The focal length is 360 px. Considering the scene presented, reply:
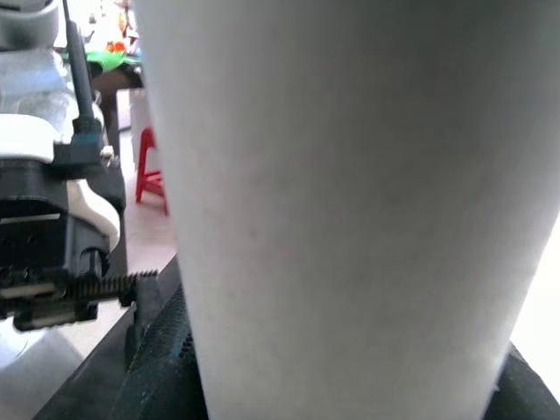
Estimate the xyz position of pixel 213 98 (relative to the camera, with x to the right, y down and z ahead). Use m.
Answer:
(-0.008, -0.013, 0.042)

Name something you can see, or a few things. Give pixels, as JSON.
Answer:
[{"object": "red stool", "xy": [149, 176]}]

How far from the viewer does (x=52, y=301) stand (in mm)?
153

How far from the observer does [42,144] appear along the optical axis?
0.406 feet

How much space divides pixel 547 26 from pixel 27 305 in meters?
0.18

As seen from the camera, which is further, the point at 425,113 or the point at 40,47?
the point at 40,47

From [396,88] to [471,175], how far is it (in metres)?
0.01

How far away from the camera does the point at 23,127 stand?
0.12 meters

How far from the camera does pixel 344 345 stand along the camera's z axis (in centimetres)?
5.1

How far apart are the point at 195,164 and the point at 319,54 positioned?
0.02 m

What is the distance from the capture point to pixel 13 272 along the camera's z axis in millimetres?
137

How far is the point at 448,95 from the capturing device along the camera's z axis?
0.125 feet

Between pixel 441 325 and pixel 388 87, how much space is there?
0.111 ft

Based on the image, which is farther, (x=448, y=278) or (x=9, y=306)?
(x=9, y=306)

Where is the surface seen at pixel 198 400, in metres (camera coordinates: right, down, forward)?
(-0.014, 0.033, 0.062)

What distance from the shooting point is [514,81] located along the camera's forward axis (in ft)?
0.13

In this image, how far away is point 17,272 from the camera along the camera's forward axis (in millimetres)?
137
